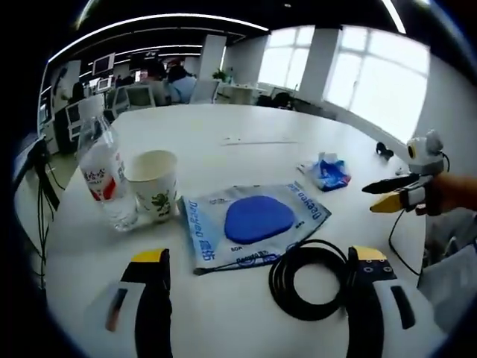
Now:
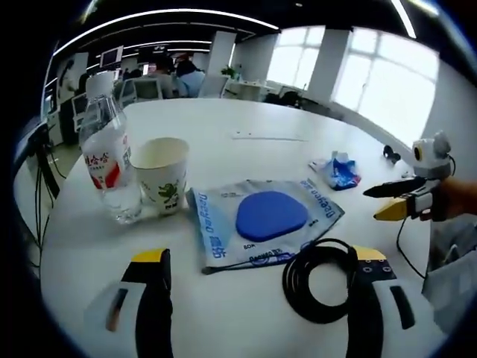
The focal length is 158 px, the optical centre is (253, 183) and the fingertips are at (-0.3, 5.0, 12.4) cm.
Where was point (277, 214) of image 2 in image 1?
[264, 217]
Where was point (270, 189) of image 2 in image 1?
[258, 193]
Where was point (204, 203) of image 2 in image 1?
[194, 210]
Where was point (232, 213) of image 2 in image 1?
[220, 218]
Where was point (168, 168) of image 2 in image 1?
[158, 180]
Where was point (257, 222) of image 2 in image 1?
[245, 226]
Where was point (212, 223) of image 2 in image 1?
[202, 228]
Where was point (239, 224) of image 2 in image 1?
[227, 228]
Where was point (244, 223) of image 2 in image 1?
[232, 227]
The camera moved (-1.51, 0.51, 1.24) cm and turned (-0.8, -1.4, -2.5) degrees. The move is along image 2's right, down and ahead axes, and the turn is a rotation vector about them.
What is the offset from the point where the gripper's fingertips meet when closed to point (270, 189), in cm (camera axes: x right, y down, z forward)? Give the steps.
Same point in image 1: (258, 193)
Lens distortion: small
With the camera's turn undone = (258, 193) rotated by (0.8, 1.4, 2.5) degrees = (261, 191)
Disparity in x = 261 - 270 = -9 px, too small to triangulate
Estimated depth ~ 25.3 cm
Right of the camera ~ 2.8 cm
Down from the camera ~ 0.8 cm
Offset = (right, down, depth) - fingertips = (2.8, 0.8, 25.3) - (-0.3, 5.0, 12.4) = (3.1, -4.2, 12.9) cm
If I closed now, would that point be between the fingertips? no
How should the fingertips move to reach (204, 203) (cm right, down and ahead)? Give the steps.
Same point in image 1: (194, 210)
Lens distortion: small
With the camera's turn undone = (194, 210) rotated by (0.8, 1.4, 2.5) degrees = (197, 205)
Disparity in x = 197 - 204 = -7 px, too small to triangulate
Estimated depth ~ 19.8 cm
Right of the camera ~ -6.4 cm
Down from the camera ~ 2.5 cm
Offset = (right, down, depth) - fingertips = (-6.4, 2.5, 19.8) - (-0.3, 5.0, 12.4) = (-6.1, -2.5, 7.4) cm
If I closed now, would that point be between the fingertips? no
